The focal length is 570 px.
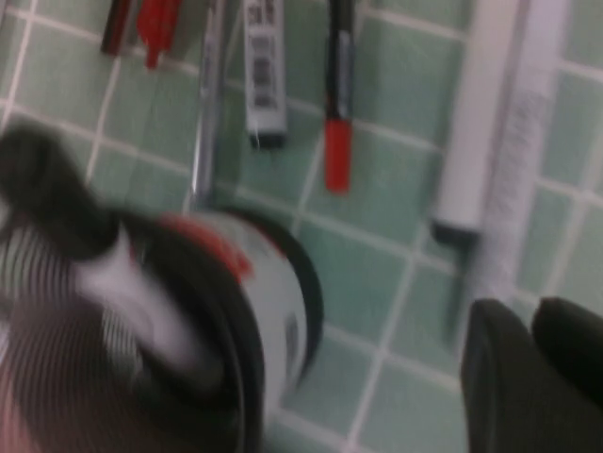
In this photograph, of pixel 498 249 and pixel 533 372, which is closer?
pixel 533 372

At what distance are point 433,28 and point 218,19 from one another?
0.09m

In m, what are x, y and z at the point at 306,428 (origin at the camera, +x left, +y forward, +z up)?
(-0.005, 0.242, -0.083)

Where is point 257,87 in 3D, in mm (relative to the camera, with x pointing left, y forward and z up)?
(14, 226, 58)

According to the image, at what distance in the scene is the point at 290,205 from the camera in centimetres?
24.0

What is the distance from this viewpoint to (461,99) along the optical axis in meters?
0.21

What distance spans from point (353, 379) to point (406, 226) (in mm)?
67

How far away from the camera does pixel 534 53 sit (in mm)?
215

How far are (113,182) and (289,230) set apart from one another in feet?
0.28

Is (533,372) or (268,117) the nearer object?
(533,372)

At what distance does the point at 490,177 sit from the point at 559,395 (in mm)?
149

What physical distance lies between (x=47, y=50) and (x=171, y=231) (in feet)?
0.54

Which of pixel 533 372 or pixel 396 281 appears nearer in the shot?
pixel 533 372

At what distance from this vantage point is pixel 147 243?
0.15 metres

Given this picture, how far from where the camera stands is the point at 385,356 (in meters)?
0.23

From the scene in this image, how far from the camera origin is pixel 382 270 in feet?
0.76

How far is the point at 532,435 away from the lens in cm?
6.7

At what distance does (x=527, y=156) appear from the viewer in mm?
215

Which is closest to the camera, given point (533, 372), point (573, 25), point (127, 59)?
point (533, 372)

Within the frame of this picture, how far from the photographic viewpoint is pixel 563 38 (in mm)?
213

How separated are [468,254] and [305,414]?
3.76 inches

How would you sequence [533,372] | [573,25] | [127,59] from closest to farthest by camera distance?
[533,372] < [573,25] < [127,59]

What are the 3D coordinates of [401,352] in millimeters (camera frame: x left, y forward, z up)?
(-44, 231, -48)
